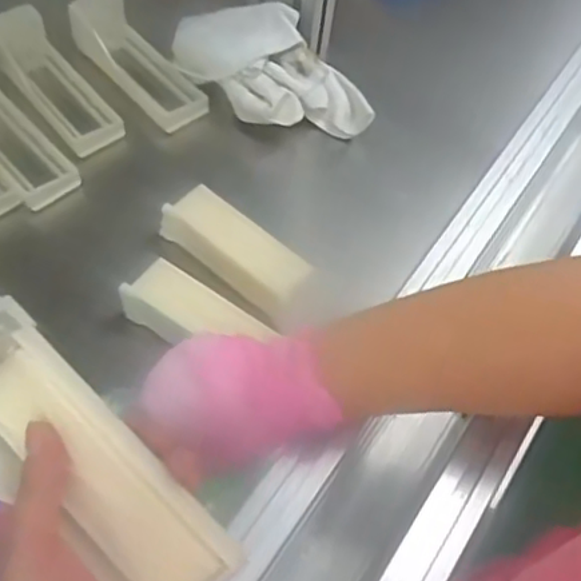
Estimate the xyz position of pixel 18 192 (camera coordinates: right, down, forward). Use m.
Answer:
(-0.235, -0.084, 0.638)

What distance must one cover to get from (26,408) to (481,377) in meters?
0.212

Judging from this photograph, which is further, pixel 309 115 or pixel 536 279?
pixel 309 115

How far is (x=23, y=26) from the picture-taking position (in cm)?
70.1

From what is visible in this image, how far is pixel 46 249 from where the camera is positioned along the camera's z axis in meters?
0.630

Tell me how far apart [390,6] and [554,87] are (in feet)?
1.509

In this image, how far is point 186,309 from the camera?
0.545 m

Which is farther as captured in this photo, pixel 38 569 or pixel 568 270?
pixel 568 270

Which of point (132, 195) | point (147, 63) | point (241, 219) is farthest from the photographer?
point (147, 63)

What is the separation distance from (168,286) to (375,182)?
254 mm

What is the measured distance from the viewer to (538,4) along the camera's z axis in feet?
3.412

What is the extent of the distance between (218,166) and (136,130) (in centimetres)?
8.4

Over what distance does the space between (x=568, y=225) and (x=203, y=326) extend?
1.337ft

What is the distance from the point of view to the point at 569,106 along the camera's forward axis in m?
0.584

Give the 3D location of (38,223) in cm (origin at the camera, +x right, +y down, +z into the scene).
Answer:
(-21.8, -5.8, 63.8)

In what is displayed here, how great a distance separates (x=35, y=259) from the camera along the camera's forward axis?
2.043 feet

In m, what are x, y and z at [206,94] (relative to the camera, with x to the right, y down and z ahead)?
(-0.081, -0.188, 0.705)

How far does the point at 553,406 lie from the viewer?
1.209ft

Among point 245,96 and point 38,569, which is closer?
point 38,569

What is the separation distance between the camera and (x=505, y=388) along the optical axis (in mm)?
369

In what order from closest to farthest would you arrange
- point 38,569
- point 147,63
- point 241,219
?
point 38,569 < point 241,219 < point 147,63

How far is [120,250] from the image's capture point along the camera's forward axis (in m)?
0.645

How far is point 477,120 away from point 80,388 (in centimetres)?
94.0
